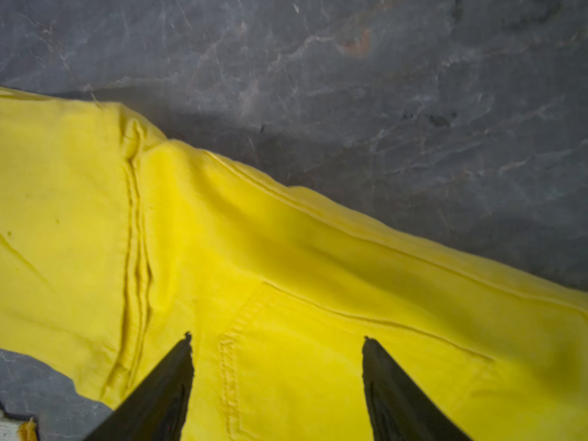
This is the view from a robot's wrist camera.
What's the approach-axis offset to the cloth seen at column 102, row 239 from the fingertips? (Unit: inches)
about 4.3 inches
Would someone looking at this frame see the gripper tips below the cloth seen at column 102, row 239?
yes
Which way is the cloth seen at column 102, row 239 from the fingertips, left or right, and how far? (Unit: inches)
5.5 inches left
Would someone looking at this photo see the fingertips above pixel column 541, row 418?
yes
